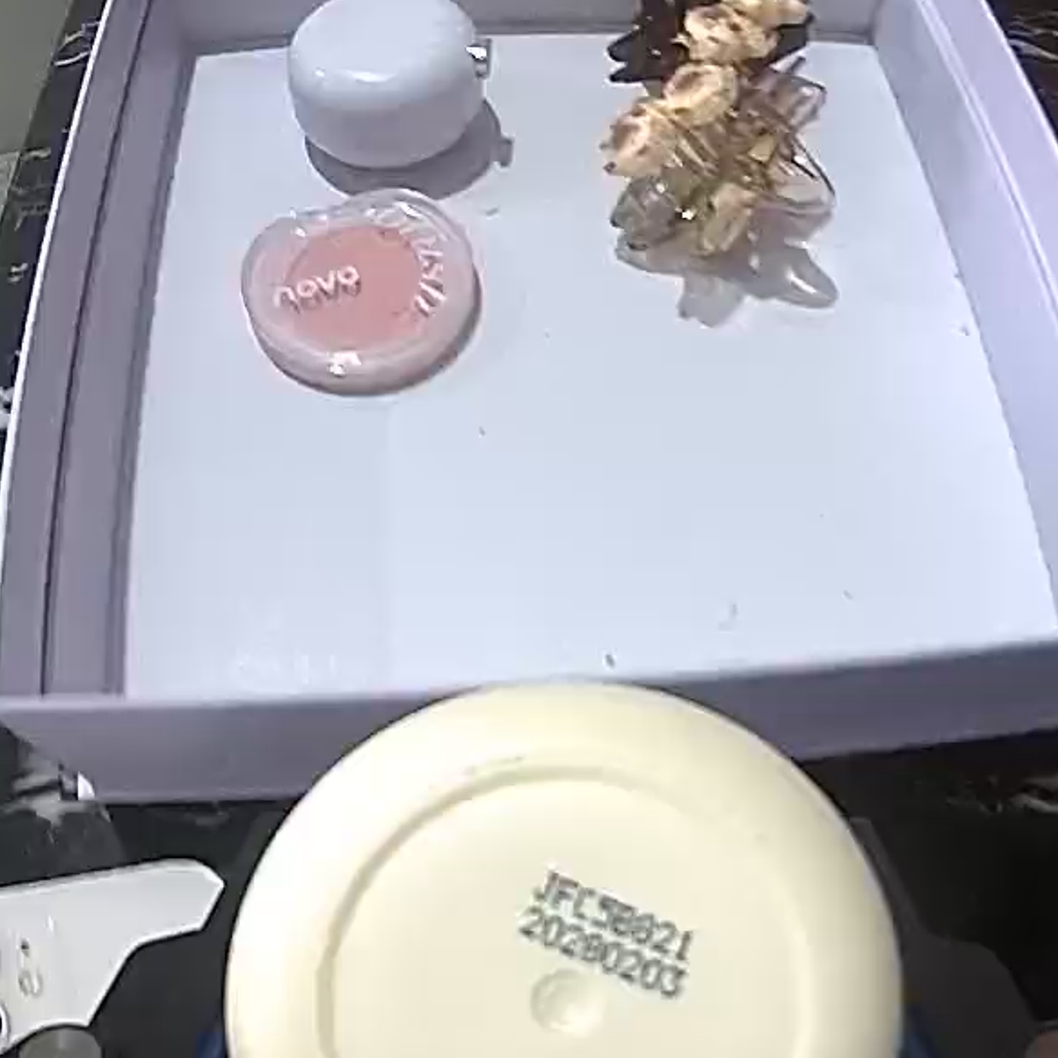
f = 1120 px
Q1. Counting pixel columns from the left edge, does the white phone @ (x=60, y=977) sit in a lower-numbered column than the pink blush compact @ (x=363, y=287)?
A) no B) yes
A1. B

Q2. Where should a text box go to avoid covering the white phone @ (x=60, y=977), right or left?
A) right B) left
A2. A

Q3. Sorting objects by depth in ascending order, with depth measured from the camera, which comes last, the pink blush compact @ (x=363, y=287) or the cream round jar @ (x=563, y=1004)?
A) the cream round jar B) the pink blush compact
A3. B

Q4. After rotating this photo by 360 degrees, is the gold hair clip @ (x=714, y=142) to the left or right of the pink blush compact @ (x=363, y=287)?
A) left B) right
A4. B

